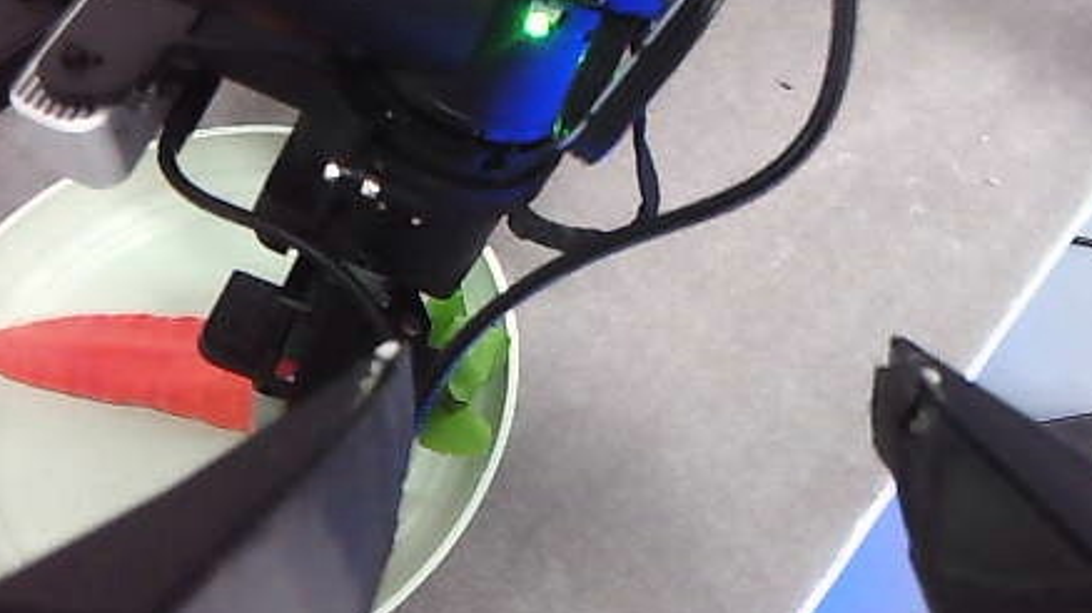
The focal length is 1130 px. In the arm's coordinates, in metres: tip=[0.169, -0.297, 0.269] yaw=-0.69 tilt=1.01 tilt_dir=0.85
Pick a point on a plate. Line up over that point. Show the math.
Plate: pixel (1, 467)
Where the gripper would land: below the image
Error right in the image ≈ -0.202 m
Error up in the image ≈ 0.086 m
Image right, in the arm's axes = (cos(yaw), sin(yaw)) = (cos(-0.69), sin(-0.69)) = (0.771, -0.637)
Image up, in the arm's axes = (-sin(yaw), cos(yaw)) = (0.637, 0.771)
Move = error right · image right + error up · image up = -0.202 · (0.771, -0.637) + 0.086 · (0.637, 0.771) = (-0.101, 0.195) m
Goal = tip + move = (0.169, -0.297) + (-0.101, 0.195) = (0.068, -0.102) m
Distance to move = √((-0.101)² + 0.195²) = 0.220 m
Lined up already (within 0.02 m)? 0.220 ≥ 0.02, so no
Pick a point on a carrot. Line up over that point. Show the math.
Carrot: pixel (113, 360)
Where the gripper would land: below the image
Error right in the image ≈ -0.165 m
Error up in the image ≈ 0.113 m
Image right, in the arm's axes = (cos(yaw), sin(yaw)) = (cos(-0.69), sin(-0.69)) = (0.771, -0.637)
Image up, in the arm's axes = (-sin(yaw), cos(yaw)) = (0.637, 0.771)
Move = error right · image right + error up · image up = -0.165 · (0.771, -0.637) + 0.113 · (0.637, 0.771) = (-0.055, 0.192) m
Goal = tip + move = (0.169, -0.297) + (-0.055, 0.192) = (0.114, -0.105) m
Distance to move = √((-0.055)² + 0.192²) = 0.200 m
Lined up already (within 0.02 m)? 0.200 ≥ 0.02, so no
